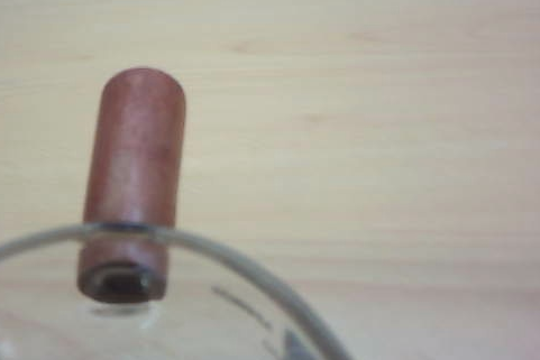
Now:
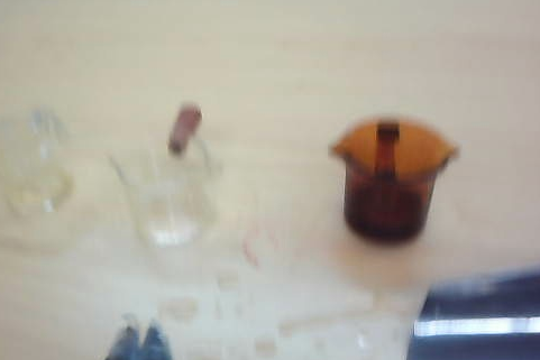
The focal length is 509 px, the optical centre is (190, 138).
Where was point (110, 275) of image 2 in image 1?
out of view
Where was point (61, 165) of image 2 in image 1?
out of view
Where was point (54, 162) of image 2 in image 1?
out of view
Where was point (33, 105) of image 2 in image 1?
out of view
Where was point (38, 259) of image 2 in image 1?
out of view
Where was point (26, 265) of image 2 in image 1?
out of view
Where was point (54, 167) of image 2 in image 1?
out of view
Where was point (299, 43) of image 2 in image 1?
[265, 55]
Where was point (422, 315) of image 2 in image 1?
out of view
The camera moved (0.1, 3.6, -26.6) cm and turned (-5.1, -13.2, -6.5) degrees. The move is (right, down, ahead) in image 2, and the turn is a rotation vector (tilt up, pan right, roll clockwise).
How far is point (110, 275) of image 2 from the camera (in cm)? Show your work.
Same point in image 1: out of view, so can't triangulate
Depth ≈ 32.7 cm
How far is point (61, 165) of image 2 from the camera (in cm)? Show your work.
Same point in image 1: out of view, so can't triangulate
Depth ≈ 42.6 cm
